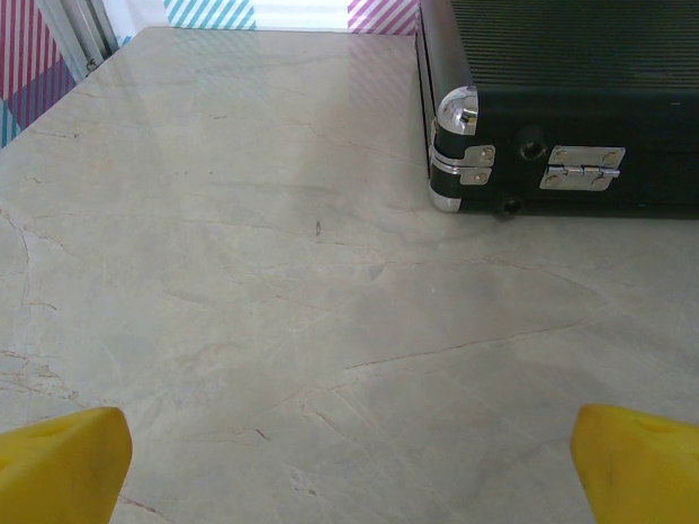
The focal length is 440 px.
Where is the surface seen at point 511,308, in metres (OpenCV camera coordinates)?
(0.071, 0.020, 0.193)

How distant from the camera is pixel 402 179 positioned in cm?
25.7

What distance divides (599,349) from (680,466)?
0.125m

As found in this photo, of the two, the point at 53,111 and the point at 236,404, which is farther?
the point at 53,111

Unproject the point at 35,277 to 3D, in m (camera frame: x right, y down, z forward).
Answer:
(-0.151, 0.007, 0.210)

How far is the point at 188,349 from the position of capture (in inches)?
7.13

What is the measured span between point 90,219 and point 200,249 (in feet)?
0.232

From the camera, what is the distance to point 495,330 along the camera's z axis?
18.6cm

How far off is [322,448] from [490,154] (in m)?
0.143

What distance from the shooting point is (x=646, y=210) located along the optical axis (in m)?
0.229

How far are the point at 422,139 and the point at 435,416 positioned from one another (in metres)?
0.185

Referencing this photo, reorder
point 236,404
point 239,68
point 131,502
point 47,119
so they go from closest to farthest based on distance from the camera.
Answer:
point 131,502 → point 236,404 → point 47,119 → point 239,68

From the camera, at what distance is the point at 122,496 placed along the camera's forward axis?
143 millimetres

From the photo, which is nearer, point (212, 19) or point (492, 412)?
point (492, 412)

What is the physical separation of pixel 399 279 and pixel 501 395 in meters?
0.067

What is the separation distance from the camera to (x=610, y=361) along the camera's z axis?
0.174m

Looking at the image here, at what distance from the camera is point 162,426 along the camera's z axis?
0.522 feet

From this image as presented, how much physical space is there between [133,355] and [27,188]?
0.502ft

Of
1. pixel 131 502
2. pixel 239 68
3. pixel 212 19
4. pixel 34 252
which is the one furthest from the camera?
pixel 212 19

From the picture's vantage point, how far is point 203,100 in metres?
0.326

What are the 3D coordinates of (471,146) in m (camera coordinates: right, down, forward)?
(0.054, -0.052, 0.198)

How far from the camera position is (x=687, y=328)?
0.184m

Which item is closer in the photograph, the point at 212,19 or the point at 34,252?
the point at 34,252
